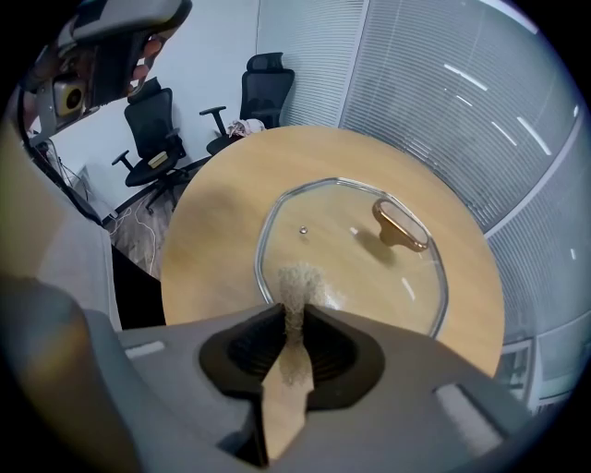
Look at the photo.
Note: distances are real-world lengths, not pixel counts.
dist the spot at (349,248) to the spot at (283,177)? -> 17.8 cm.
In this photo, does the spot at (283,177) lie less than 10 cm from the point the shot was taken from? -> Nope.
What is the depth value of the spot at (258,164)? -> 27.9 cm.
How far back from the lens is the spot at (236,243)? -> 17.1 cm.
